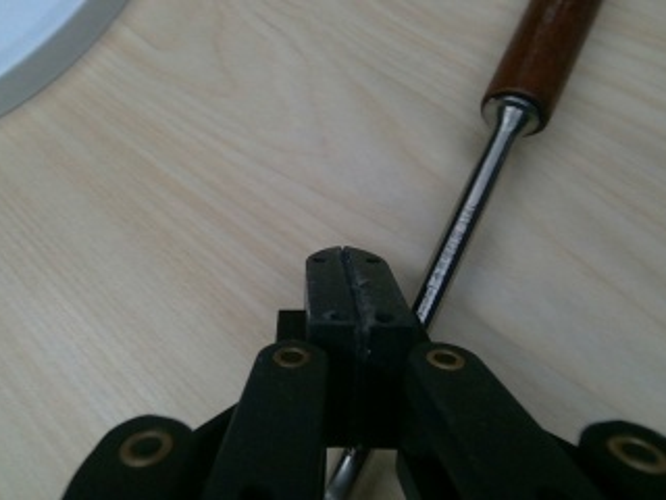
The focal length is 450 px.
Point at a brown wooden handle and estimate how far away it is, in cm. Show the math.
Position in the image: (542, 55)
Opposite edges: (512, 39), (571, 67)
Apparent size = √((571 - 512)² + (67 - 39)²) = 65 px
Actual size ≈ 1.7 cm
Distance = focal length · actual size / apparent size = 450 · 1.7 / 65 = 11.8 cm
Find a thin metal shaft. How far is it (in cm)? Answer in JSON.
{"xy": [517, 117], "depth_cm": 11.6}
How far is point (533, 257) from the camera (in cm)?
11.6
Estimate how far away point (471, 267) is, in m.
0.12
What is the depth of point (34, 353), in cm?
13.1
